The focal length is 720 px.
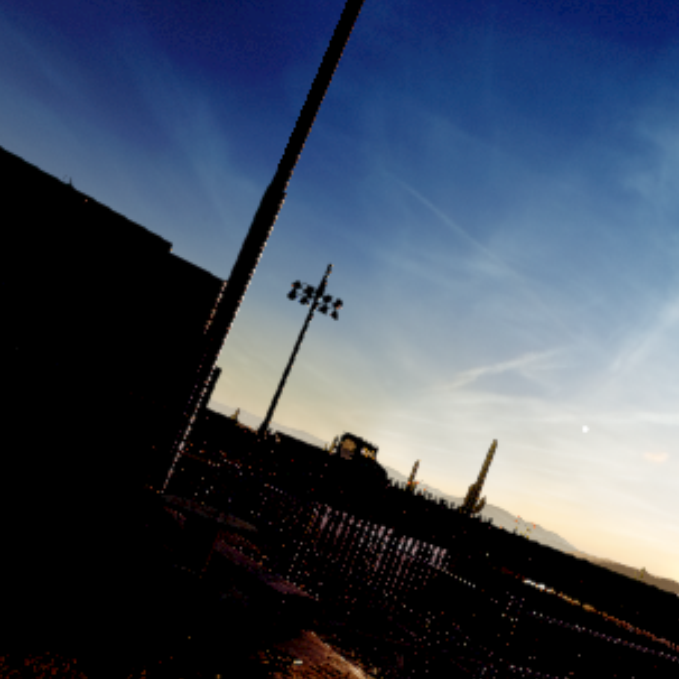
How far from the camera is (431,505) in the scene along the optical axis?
3970 cm

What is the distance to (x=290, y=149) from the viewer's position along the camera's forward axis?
1272cm

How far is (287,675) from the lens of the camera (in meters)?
5.94

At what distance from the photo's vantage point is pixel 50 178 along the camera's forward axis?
7500 mm

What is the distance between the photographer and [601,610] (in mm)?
34186

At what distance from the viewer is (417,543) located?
1517 inches

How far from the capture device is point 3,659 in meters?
4.31

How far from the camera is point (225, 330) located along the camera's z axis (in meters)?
12.2

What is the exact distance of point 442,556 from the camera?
129ft
